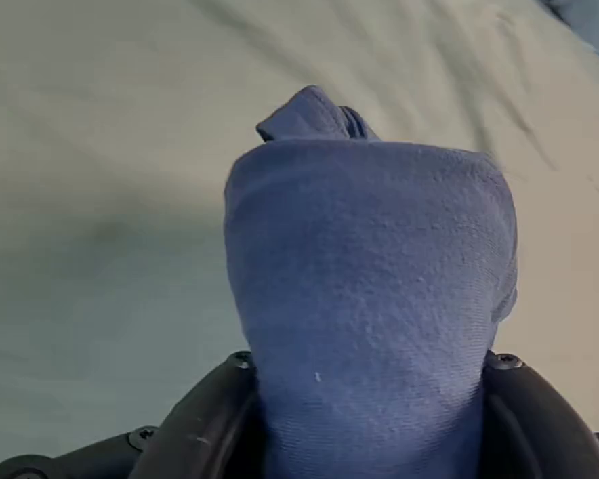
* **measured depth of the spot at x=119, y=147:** 21.1 cm.
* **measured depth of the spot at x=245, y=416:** 8.7 cm.
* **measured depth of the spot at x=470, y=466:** 7.6 cm.
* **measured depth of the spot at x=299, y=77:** 28.7 cm.
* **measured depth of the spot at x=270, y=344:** 9.1 cm.
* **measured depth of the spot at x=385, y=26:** 36.7 cm.
